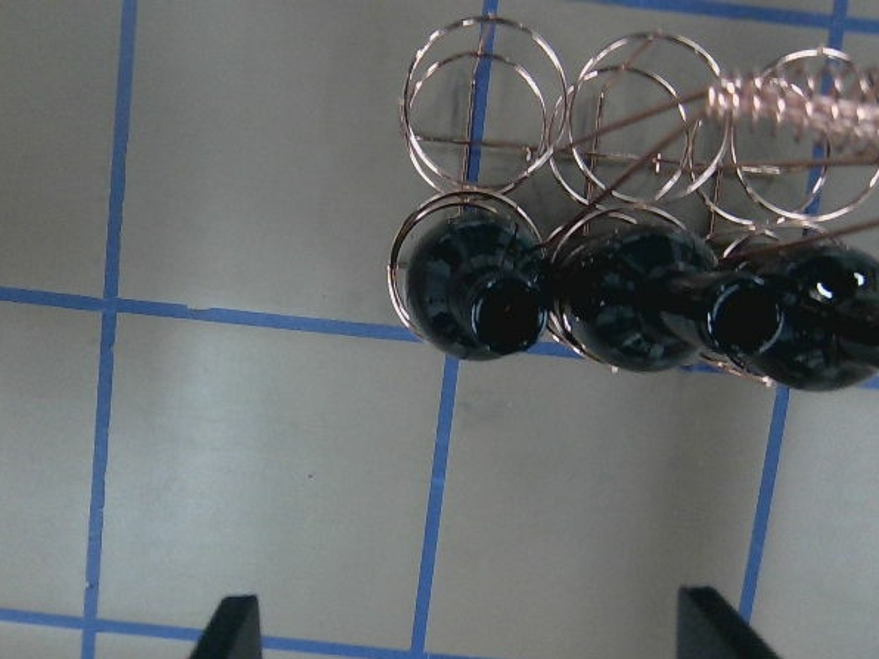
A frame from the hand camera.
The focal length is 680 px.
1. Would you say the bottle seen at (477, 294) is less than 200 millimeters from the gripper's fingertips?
yes
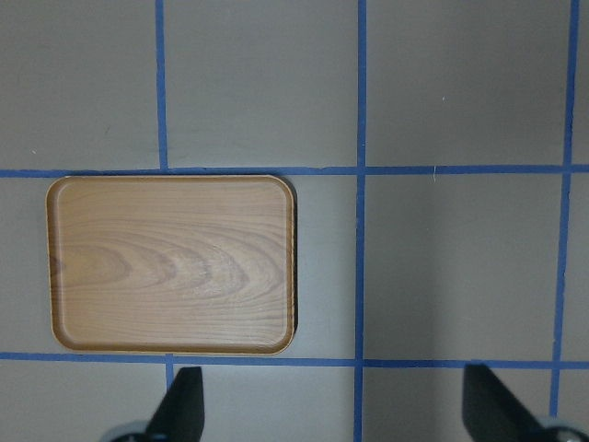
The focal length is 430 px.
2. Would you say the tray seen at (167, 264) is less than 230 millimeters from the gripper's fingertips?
no
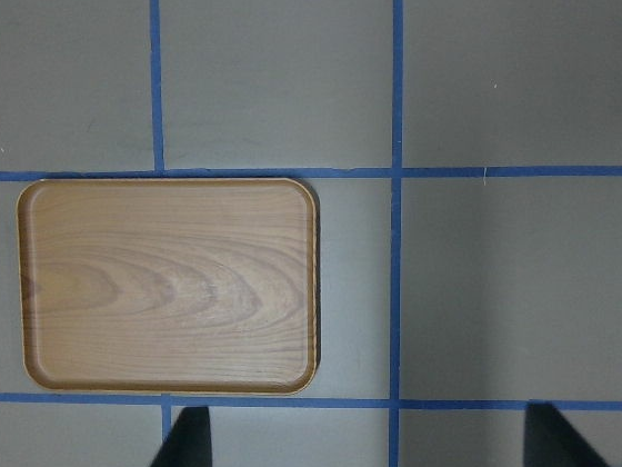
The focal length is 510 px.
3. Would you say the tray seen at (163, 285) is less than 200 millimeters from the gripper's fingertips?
no
